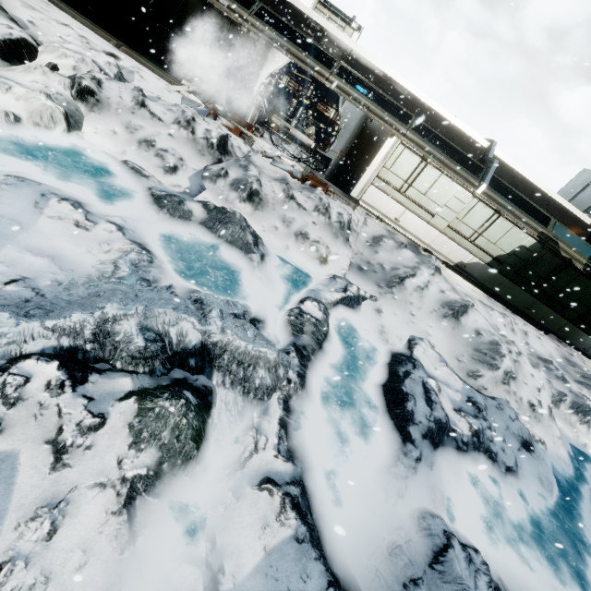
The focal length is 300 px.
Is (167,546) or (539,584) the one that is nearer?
(167,546)

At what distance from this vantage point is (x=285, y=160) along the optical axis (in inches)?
455

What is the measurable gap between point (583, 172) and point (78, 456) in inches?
1014

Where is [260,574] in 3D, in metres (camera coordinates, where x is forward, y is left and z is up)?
(3.13, 0.37, -2.96)

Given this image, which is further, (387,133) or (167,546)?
(387,133)

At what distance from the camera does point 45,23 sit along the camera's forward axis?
9.09 m

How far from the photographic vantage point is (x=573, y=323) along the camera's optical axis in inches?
520

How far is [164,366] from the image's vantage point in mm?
4027

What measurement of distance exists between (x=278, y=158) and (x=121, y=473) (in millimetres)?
10706

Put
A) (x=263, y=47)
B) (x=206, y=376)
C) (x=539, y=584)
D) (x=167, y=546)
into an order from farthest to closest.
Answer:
(x=263, y=47) → (x=539, y=584) → (x=206, y=376) → (x=167, y=546)

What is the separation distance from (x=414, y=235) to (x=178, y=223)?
390 inches

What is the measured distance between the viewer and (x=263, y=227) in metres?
8.60

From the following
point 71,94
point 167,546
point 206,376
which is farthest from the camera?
point 71,94

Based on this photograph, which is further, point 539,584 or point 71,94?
point 71,94

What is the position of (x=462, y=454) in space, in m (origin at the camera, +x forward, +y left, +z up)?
(6.19, -3.49, -3.34)

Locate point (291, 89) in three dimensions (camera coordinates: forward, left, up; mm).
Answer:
(18297, 257, 12779)

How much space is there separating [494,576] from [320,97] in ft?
70.9

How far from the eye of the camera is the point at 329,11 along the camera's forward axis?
14109 millimetres

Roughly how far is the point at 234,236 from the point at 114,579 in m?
6.14

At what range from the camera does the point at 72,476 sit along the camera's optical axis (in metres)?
2.81

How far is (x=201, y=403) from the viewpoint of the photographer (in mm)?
3877

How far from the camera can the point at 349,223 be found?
33.4 ft

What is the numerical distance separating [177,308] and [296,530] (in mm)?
3364
